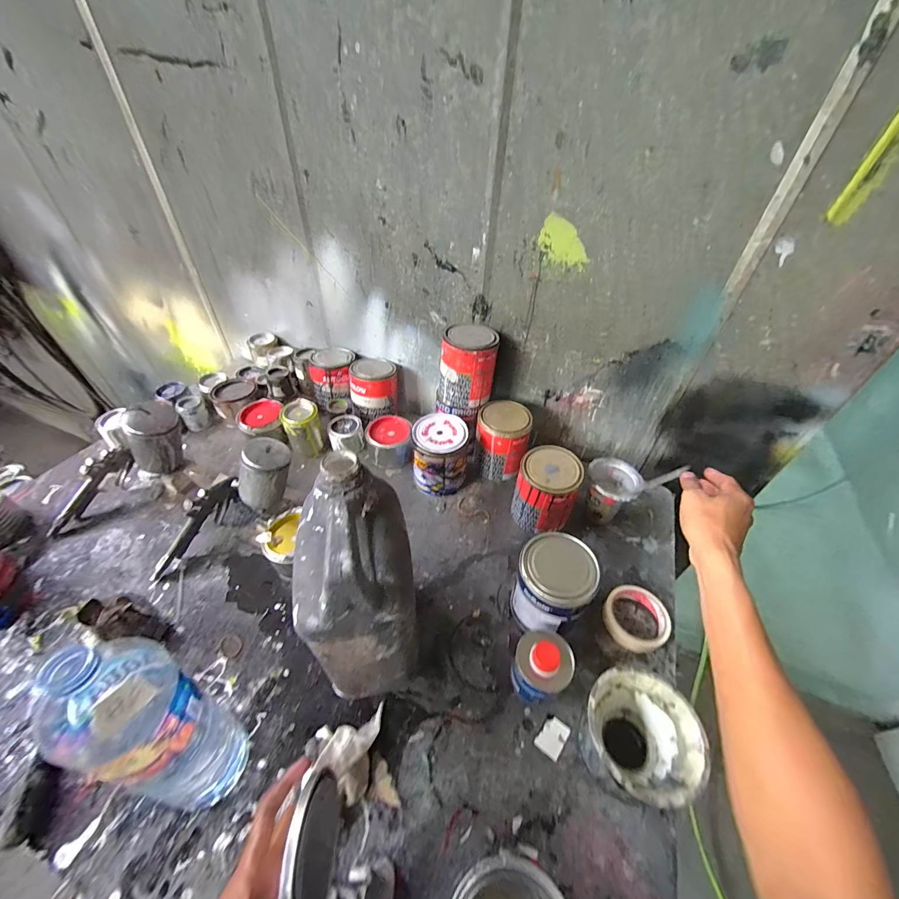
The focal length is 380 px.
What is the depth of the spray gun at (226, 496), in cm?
65.9
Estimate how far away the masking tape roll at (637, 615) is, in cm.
59.6
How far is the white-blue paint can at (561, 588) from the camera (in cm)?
56.9
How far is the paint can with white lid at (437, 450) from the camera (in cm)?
75.9
